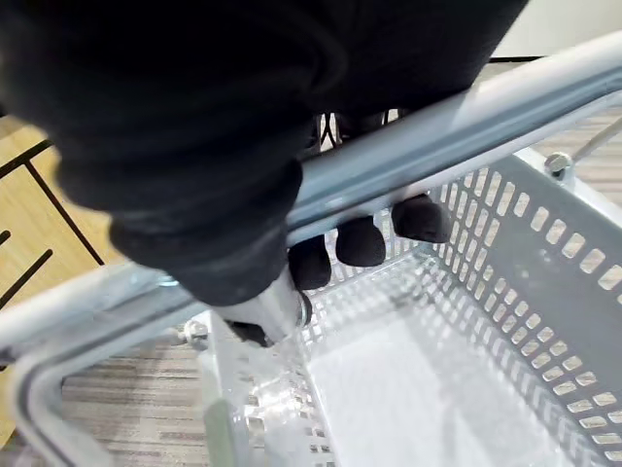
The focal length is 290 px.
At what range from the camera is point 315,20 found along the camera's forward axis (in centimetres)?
4.4

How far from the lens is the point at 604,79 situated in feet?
0.25

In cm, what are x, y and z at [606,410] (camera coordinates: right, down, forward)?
(22.0, 12.0, 20.6)

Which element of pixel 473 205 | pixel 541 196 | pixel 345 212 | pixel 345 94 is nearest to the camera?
pixel 345 94

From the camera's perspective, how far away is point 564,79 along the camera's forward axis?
0.246ft

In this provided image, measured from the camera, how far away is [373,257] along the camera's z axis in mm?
111

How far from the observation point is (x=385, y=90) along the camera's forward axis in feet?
0.23

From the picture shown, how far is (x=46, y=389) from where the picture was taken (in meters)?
0.09

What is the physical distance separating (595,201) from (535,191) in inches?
1.37

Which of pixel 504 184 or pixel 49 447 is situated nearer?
pixel 49 447

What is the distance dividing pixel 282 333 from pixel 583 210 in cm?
19.0

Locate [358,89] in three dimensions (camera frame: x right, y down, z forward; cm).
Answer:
(1.2, -3.5, 6.6)

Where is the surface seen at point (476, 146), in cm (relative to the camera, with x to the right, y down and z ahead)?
(4.8, -2.7, 8.1)

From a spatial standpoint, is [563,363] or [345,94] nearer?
[345,94]

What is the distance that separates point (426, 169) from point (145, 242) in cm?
7.4

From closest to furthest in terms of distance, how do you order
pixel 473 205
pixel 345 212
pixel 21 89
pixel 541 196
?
pixel 21 89
pixel 345 212
pixel 541 196
pixel 473 205

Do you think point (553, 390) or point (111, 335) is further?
point (553, 390)

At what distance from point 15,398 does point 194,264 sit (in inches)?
3.35

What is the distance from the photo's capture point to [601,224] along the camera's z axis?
16.1 cm

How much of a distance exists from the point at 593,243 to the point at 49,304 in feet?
0.85

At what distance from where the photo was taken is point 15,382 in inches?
3.52

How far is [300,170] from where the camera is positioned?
67 millimetres

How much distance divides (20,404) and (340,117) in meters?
0.13
